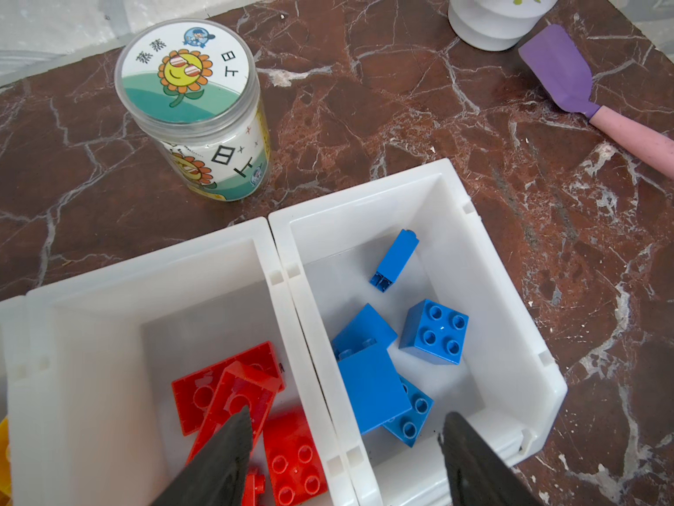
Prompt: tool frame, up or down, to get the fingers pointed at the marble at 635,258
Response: down

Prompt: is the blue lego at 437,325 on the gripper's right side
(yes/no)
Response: yes

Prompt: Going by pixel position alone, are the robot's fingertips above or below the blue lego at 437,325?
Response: below

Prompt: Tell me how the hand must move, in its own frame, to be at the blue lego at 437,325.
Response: 2.4 inches to the right, then 1.5 inches down, then 3.8 inches forward

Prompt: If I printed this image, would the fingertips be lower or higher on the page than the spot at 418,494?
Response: higher

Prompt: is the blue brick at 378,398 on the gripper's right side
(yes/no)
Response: yes

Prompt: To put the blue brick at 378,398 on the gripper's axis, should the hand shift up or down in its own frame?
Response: down

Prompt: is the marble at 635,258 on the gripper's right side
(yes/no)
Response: yes

